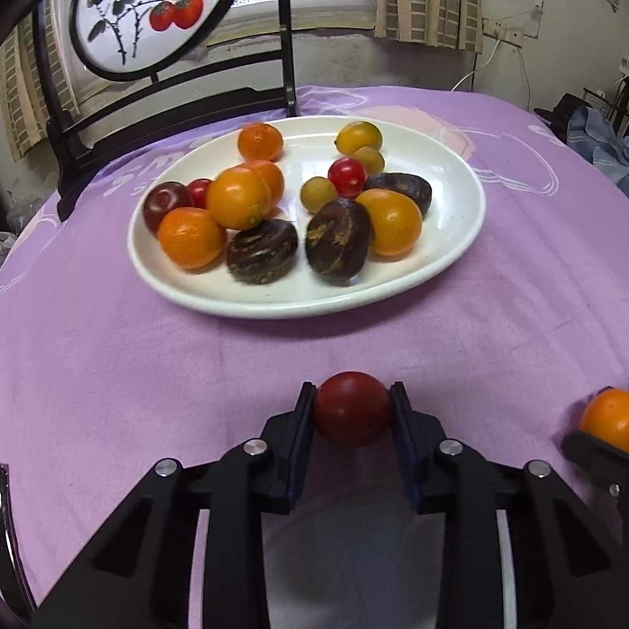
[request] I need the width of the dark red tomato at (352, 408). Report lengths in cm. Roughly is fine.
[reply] 3
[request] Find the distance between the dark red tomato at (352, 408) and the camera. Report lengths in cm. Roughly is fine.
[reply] 10
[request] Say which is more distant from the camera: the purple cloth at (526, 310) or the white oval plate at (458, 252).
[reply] purple cloth
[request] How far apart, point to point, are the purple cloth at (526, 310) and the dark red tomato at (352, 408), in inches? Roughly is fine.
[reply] 5
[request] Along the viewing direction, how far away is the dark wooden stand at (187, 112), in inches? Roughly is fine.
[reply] 11
